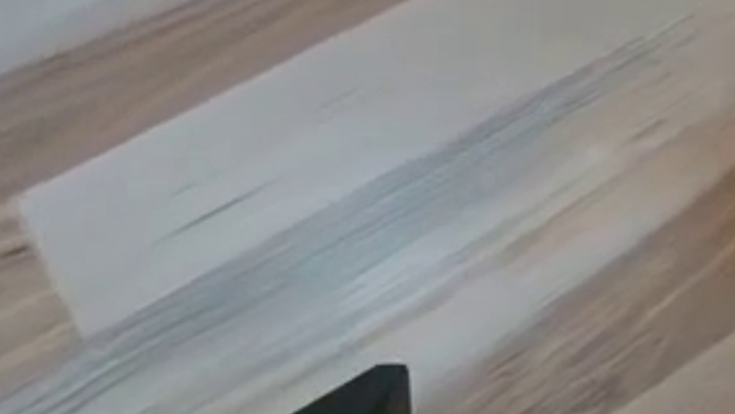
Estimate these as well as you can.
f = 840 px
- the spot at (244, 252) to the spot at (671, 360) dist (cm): 11.8
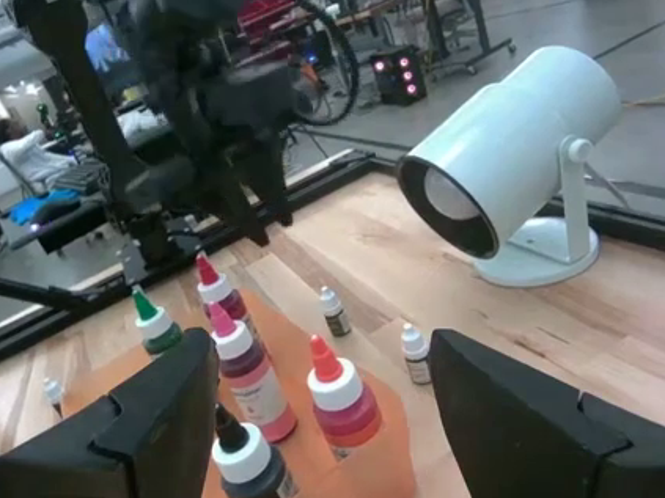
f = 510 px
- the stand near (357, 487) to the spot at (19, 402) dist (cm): 48.1
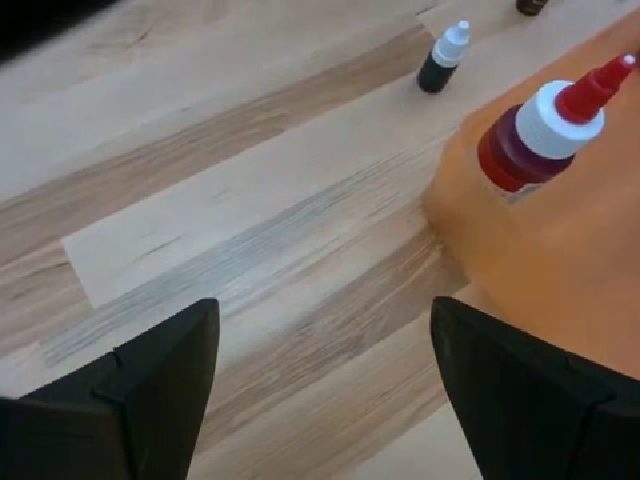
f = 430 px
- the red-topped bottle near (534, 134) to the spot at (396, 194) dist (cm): 8.7
